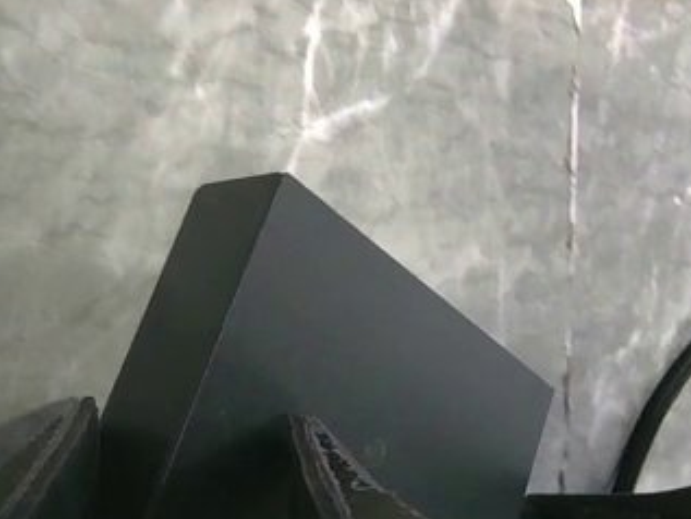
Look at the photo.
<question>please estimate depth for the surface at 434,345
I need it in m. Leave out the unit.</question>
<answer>0.179</answer>
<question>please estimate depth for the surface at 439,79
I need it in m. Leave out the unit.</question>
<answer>0.222</answer>
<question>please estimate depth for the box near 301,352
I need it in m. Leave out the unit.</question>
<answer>0.152</answer>
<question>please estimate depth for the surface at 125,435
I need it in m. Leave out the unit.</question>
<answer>0.141</answer>
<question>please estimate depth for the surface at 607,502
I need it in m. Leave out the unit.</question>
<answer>0.210</answer>
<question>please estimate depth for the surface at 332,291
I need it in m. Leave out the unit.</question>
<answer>0.159</answer>
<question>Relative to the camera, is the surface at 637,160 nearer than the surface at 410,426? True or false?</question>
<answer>False</answer>
